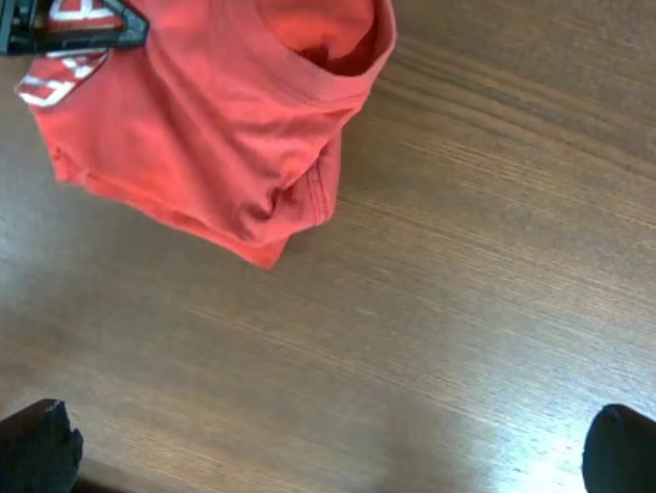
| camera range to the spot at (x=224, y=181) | 323 mm |
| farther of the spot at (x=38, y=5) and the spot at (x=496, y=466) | The spot at (x=496, y=466) |
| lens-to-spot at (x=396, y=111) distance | 339 mm |
